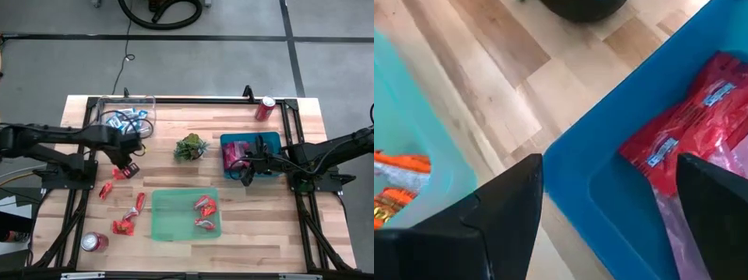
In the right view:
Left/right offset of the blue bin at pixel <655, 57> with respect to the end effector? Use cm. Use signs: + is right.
3.0
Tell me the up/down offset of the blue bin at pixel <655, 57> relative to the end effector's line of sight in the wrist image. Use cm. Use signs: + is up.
2.3
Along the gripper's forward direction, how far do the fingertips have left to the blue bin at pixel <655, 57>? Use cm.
8.6
